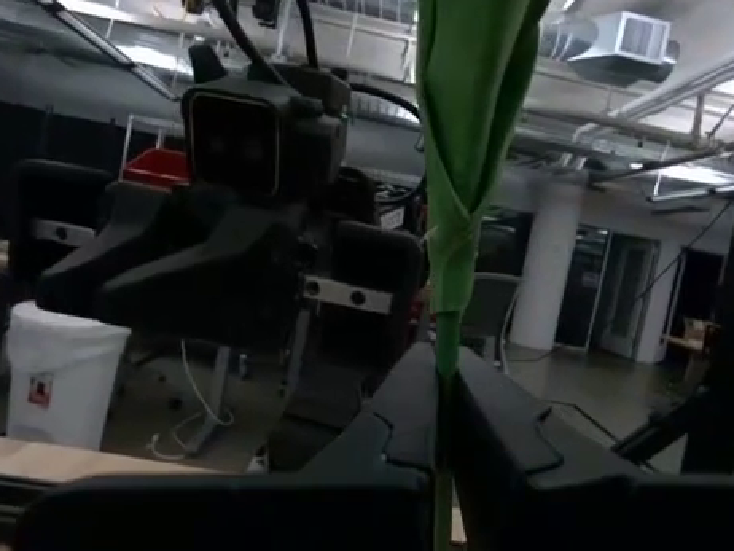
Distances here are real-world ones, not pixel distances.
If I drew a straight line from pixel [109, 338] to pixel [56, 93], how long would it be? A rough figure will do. 335 cm
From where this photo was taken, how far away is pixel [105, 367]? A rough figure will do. 220 cm
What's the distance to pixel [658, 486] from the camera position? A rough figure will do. 3 cm
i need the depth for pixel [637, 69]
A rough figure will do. 335 cm
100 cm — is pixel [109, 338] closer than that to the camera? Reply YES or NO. NO
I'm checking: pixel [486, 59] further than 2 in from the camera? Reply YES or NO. YES
